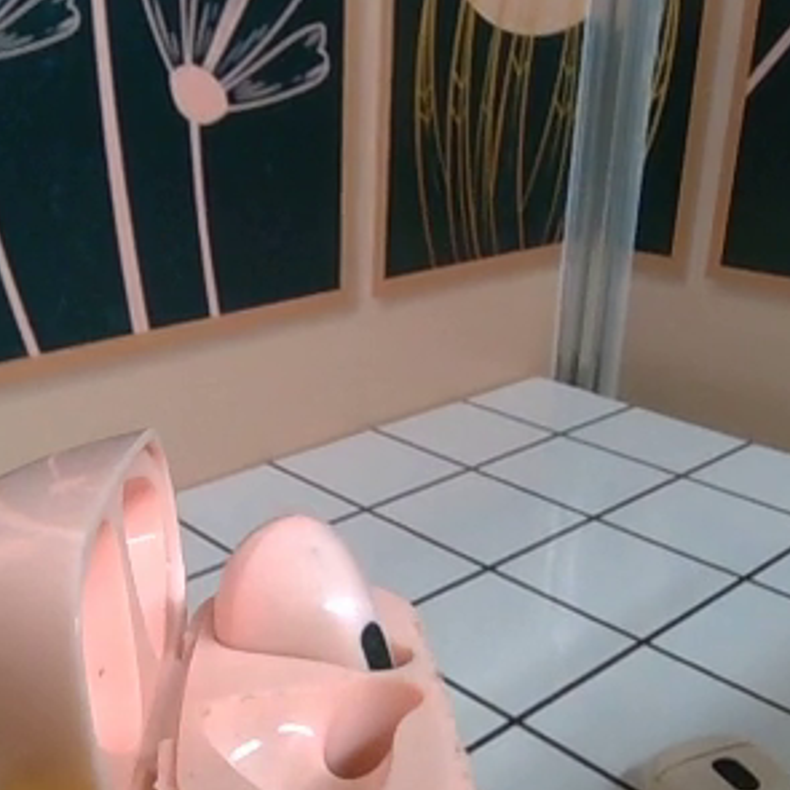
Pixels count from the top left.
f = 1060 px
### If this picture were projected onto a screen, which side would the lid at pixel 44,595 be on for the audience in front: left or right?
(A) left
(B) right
A

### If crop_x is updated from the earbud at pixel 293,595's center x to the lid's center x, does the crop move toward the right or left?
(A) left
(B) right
A

